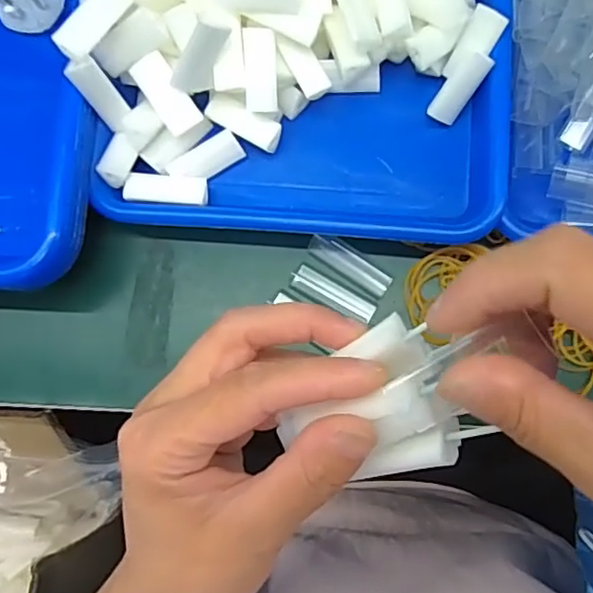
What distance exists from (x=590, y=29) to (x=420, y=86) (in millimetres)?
104

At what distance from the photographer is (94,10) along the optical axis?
32.4cm

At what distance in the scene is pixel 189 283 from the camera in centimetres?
37.1

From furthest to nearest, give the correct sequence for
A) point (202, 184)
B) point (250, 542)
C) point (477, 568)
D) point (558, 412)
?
point (202, 184) > point (477, 568) > point (250, 542) > point (558, 412)

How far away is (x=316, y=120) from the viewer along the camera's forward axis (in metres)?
0.372

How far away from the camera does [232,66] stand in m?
0.336

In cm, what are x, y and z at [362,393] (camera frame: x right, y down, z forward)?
(2.2, 3.1, 19.0)

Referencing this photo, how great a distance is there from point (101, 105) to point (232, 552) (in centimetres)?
25.8

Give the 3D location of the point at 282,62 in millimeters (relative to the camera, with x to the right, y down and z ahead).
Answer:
(-7, -137, 341)

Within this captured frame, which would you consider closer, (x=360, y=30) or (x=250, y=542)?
(x=250, y=542)

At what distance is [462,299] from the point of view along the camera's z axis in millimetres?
150

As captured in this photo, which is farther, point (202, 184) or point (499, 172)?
point (202, 184)

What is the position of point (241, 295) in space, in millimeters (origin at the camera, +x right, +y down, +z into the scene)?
(-32, -1, 367)

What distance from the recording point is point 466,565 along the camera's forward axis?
1.044ft

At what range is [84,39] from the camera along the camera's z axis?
324 mm

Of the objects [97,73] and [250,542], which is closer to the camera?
[250,542]

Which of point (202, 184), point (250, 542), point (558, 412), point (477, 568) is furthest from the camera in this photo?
point (202, 184)

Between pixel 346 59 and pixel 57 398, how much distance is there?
264 mm

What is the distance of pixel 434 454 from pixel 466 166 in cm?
21.7

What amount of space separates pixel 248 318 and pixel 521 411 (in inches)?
3.93

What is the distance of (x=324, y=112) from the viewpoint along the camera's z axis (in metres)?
0.371

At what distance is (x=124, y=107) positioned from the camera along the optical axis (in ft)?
1.155

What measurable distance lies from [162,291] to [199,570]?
0.200 m
